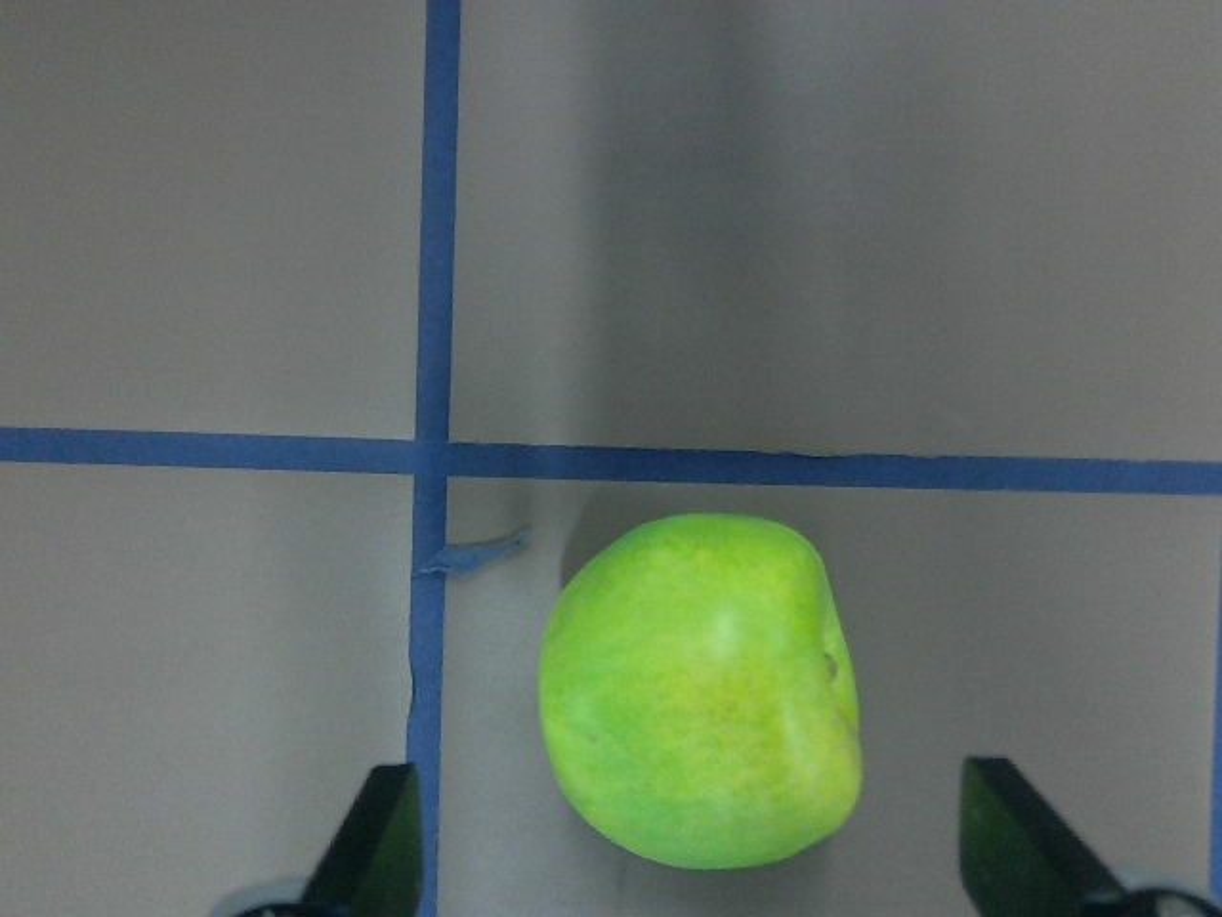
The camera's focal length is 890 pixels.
> What does the apple measure across (cm)? Digits only.
8.0
> How far away does the apple sit from the point where this was shot (cm)? Digits only.
18.3
